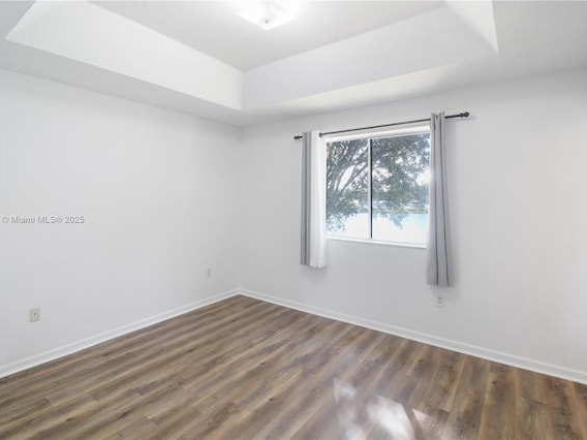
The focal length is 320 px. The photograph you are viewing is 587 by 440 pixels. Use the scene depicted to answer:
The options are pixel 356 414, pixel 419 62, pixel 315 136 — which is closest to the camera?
pixel 356 414

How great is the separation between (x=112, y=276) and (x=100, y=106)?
1622 millimetres

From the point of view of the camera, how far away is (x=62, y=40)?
213 centimetres

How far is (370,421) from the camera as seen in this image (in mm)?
1973

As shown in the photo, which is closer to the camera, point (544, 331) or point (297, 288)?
point (544, 331)

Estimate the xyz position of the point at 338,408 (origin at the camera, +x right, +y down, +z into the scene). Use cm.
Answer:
(29, 123, 210)

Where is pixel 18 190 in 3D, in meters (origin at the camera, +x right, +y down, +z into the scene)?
(-2.18, -0.23, 2.44)

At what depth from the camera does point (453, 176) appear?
296 centimetres

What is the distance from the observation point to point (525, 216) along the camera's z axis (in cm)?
267

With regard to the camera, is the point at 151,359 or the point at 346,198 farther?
the point at 346,198

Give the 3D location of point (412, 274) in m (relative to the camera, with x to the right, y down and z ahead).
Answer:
(1.18, 0.54, 3.20)

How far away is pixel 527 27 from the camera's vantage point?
6.23ft

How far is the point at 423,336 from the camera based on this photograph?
3.12 metres

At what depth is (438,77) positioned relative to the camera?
8.74ft

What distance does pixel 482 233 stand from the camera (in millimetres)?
2852

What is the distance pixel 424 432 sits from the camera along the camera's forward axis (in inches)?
74.5

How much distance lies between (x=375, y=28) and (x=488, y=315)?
2613 mm

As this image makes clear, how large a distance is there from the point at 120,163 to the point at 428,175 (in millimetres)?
3044

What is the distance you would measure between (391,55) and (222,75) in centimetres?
168

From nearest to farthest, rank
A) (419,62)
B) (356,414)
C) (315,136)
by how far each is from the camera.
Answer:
(356,414) → (419,62) → (315,136)

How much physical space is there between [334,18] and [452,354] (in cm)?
298

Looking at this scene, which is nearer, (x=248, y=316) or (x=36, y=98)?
(x=36, y=98)

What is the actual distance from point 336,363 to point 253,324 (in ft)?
3.61
